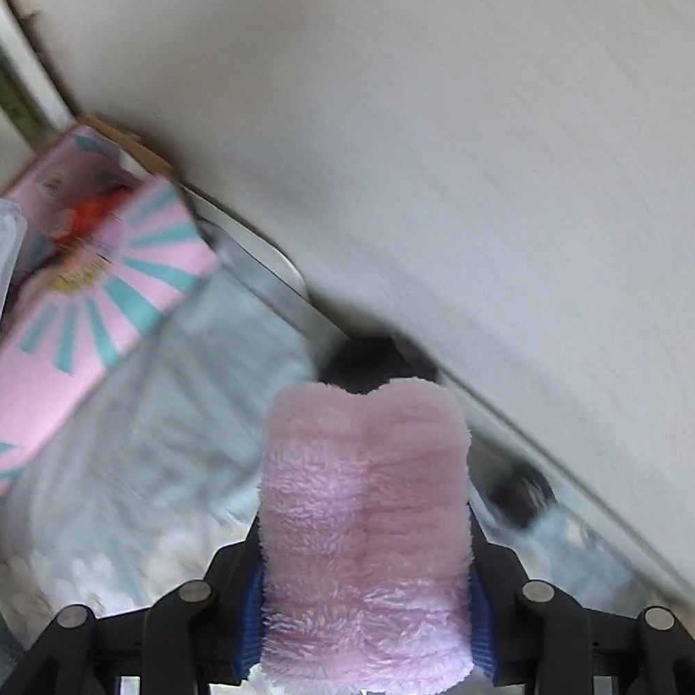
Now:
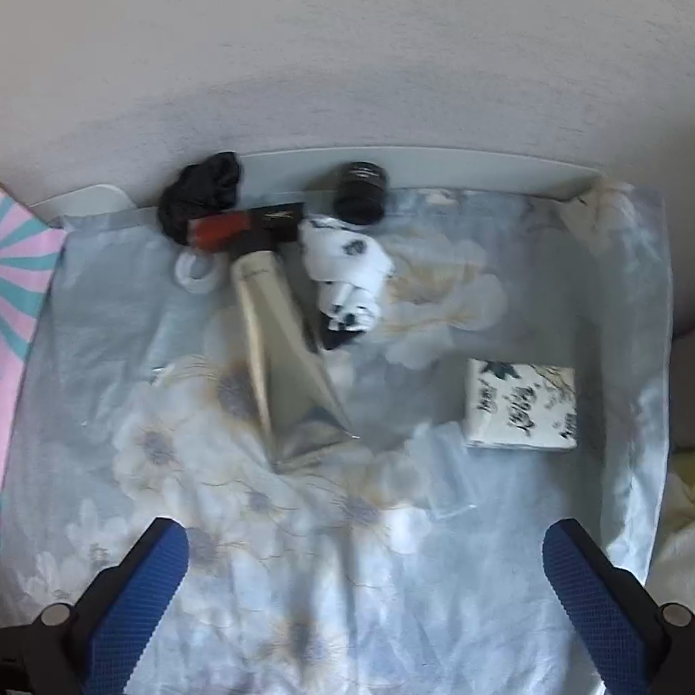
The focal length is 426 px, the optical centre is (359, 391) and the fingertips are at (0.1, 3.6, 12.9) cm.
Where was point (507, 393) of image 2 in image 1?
out of view
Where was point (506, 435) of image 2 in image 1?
out of view
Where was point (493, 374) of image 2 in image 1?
out of view
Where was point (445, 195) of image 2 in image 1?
[581, 535]
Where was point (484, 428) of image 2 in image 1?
out of view
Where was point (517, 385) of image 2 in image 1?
out of view
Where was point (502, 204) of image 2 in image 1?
[614, 573]
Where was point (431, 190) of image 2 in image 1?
[574, 522]
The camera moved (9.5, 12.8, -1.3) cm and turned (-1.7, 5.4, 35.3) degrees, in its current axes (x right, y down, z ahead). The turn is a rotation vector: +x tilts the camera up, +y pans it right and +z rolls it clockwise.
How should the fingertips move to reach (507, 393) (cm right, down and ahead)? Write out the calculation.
Match in image 1: out of view, so can't triangulate
Estimated depth: about 23.4 cm
Right of the camera: about 8.4 cm
Down from the camera: about 0.1 cm
From the fingertips = (right, down, depth) - fingertips = (8.4, 0.1, 23.4) - (0.1, 3.6, 12.9) = (8.3, -3.5, 10.5) cm
Would closing now pinch that exact spot? no
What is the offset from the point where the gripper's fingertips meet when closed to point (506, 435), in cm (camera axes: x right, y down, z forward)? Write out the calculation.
Match in image 1: out of view, so can't triangulate
Estimated depth: about 23.0 cm
Right of the camera: about 8.3 cm
Down from the camera: about 2.5 cm
From the fingertips = (right, down, depth) - fingertips = (8.3, 2.5, 23.0) - (0.1, 3.6, 12.9) = (8.2, -1.1, 10.1) cm
Would closing now pinch that exact spot? no
